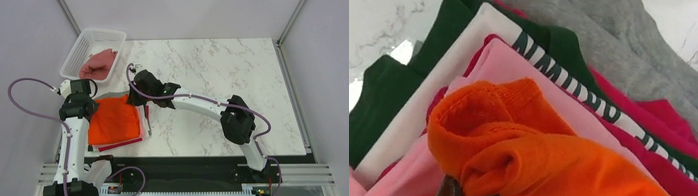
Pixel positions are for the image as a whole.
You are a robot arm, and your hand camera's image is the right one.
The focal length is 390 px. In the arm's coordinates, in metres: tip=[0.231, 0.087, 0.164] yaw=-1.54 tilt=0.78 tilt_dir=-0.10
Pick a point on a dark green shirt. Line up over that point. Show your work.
Dark green shirt: at (384, 107)
Going straight down, the gripper lands at: (445, 135)
Error right in the picture ≈ -0.042 m
Error up in the picture ≈ 0.024 m
Picture right, in the arm's axes = (cos(yaw), sin(yaw)) = (cos(-1.54), sin(-1.54)) = (0.031, -1.000)
Picture up, in the arm's axes = (-sin(yaw), cos(yaw)) = (1.000, 0.031)
Move = error right × picture right + error up × picture up = -0.042 × (0.031, -1.000) + 0.024 × (1.000, 0.031) = (0.023, 0.043) m
Target = tip + move = (0.231, 0.087) + (0.023, 0.043) = (0.254, 0.130) m
Distance to move = √(0.023² + 0.043²) = 0.049 m
Lined up before the move (within 0.02 m)? 0.049 ≥ 0.02, so no
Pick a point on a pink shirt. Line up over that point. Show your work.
Pink shirt: at (513, 67)
Going straight down, the gripper lands at: (445, 135)
Error right in the picture ≈ 0.028 m
Error up in the picture ≈ 0.046 m
Picture right, in the arm's axes = (cos(yaw), sin(yaw)) = (cos(-1.54), sin(-1.54)) = (0.031, -1.000)
Picture up, in the arm's axes = (-sin(yaw), cos(yaw)) = (1.000, 0.031)
Move = error right × picture right + error up × picture up = 0.028 × (0.031, -1.000) + 0.046 × (1.000, 0.031) = (0.047, -0.027) m
Target = tip + move = (0.231, 0.087) + (0.047, -0.027) = (0.278, 0.060) m
Distance to move = √(0.047² + (-0.027)²) = 0.054 m
Lined up before the move (within 0.02 m)? 0.054 ≥ 0.02, so no
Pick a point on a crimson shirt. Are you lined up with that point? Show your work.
Crimson shirt: at (646, 155)
Going straight down, the gripper lands at: (445, 135)
Error right in the picture ≈ 0.128 m
Error up in the picture ≈ -0.008 m
Picture right, in the arm's axes = (cos(yaw), sin(yaw)) = (cos(-1.54), sin(-1.54)) = (0.031, -1.000)
Picture up, in the arm's axes = (-sin(yaw), cos(yaw)) = (1.000, 0.031)
Move = error right × picture right + error up × picture up = 0.128 × (0.031, -1.000) + (-0.008) × (1.000, 0.031) = (-0.004, -0.128) m
Target = tip + move = (0.231, 0.087) + (-0.004, -0.128) = (0.227, -0.041) m
Distance to move = √((-0.004)² + (-0.128)²) = 0.128 m
Lined up (within 0.02 m)? 0.128 ≥ 0.02, so no
